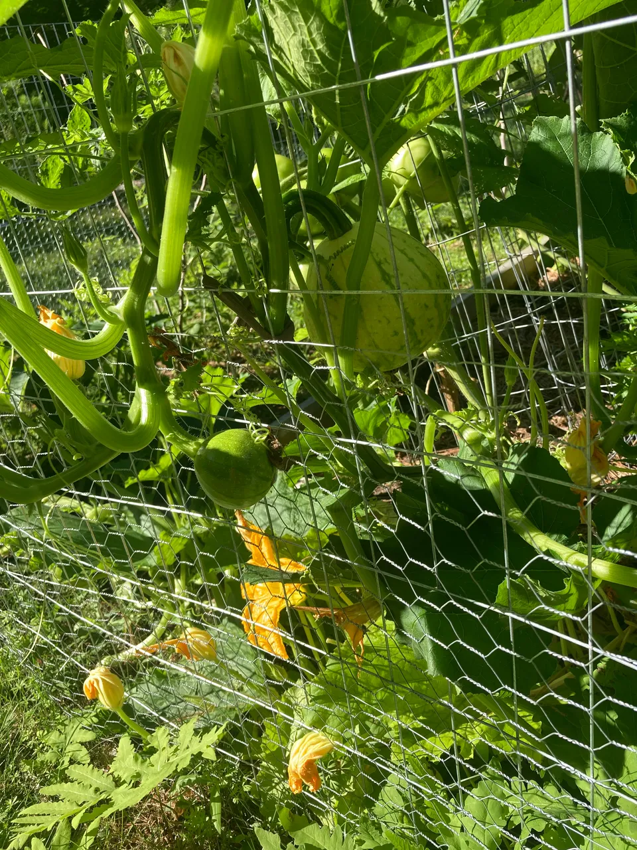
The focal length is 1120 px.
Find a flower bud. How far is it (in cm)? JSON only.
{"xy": [580, 455], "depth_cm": 124.7}
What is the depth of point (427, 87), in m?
1.054
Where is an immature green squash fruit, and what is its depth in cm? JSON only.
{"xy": [383, 297], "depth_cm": 121.7}
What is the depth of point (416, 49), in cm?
103.3
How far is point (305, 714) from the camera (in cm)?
164.4
